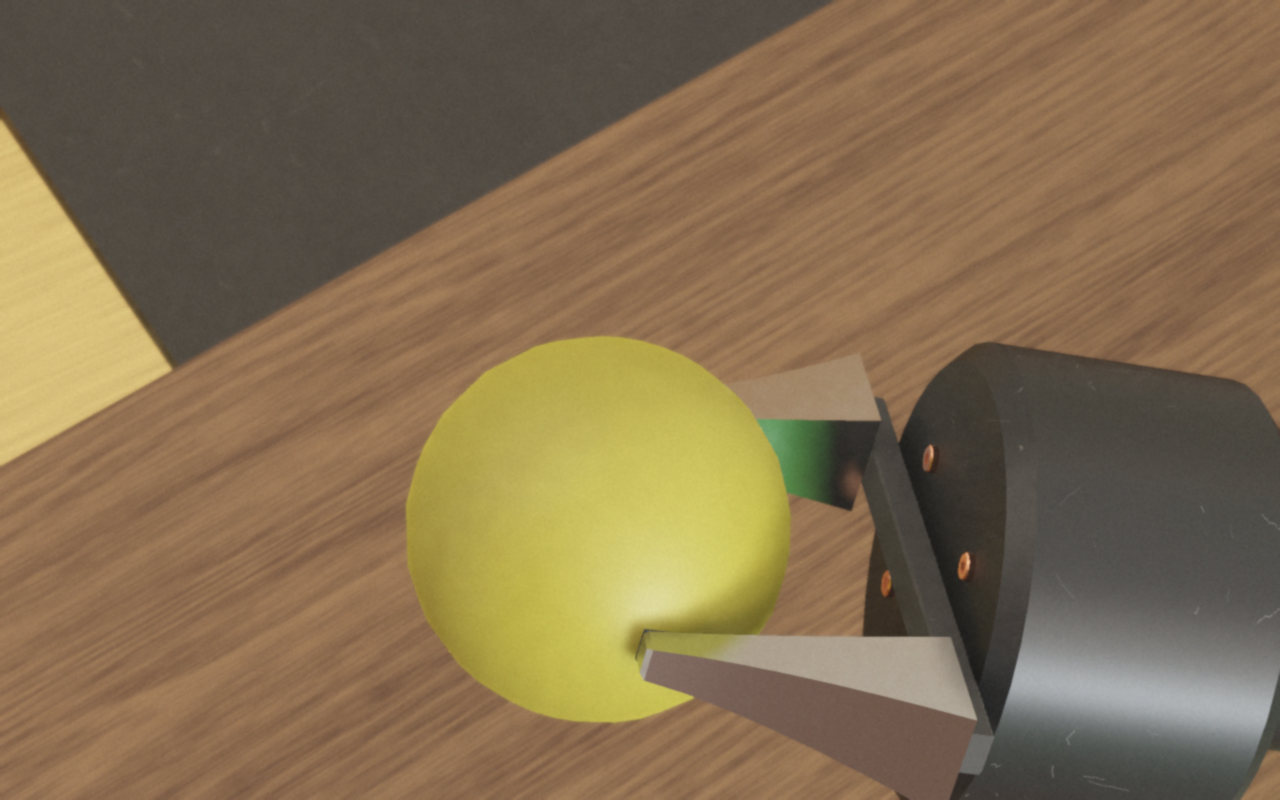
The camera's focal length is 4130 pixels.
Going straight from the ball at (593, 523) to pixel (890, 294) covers 40.2 centimetres.
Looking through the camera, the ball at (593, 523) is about 68.2 centimetres away.
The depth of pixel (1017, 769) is 70.2 centimetres.
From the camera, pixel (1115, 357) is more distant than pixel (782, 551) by 37.6 centimetres.
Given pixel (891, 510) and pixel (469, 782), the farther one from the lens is pixel (469, 782).
